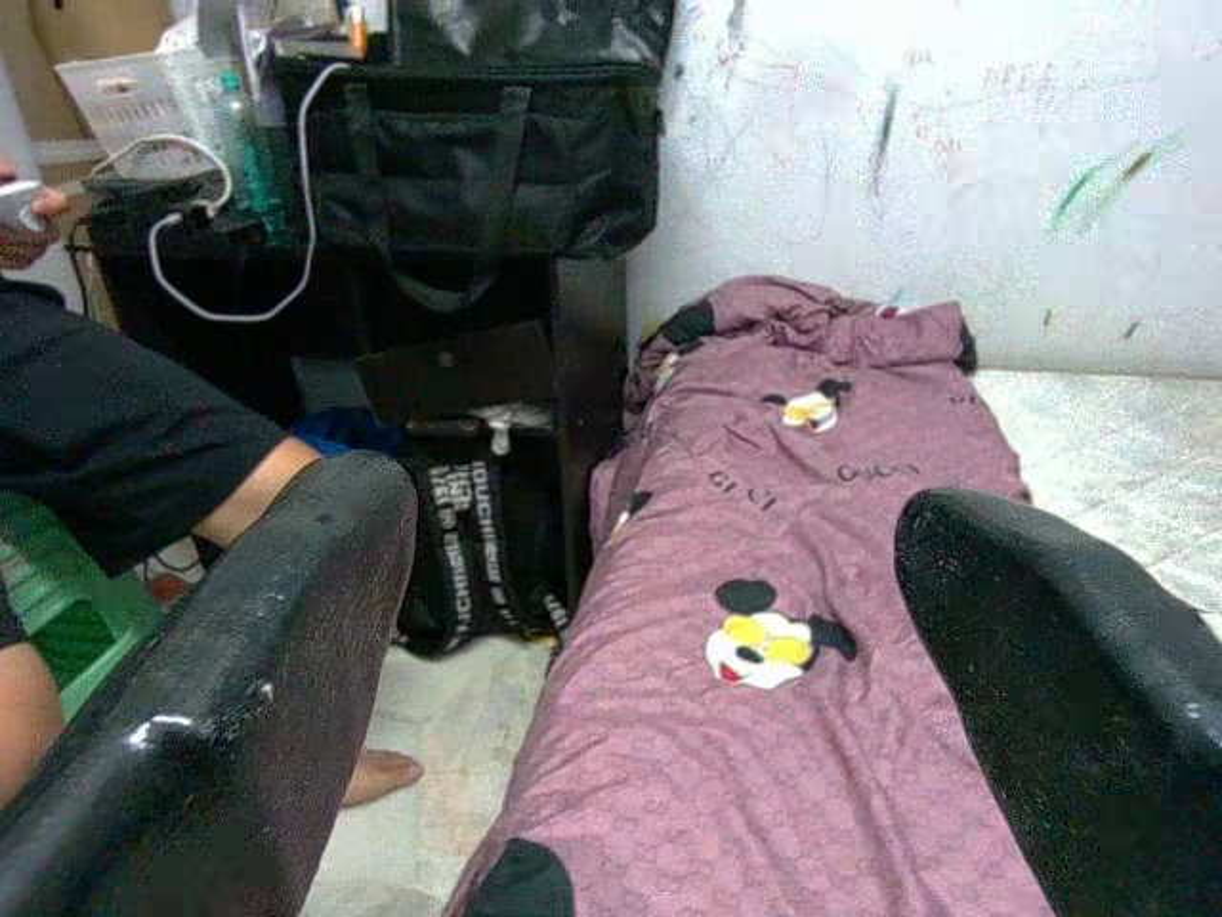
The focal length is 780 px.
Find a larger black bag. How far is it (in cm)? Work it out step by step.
Location: (499, 144)
Opposite edges: (310, 155), (655, 155)
Size in the image = 655 - 310 = 345 px
Physical size ≈ 41.3 cm
Distance from the camera = focal length × physical size / size in the image = 780 × 41.3 / 345 = 93.4 cm
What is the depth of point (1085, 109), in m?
1.08
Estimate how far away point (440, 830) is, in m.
0.98
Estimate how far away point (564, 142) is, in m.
0.87
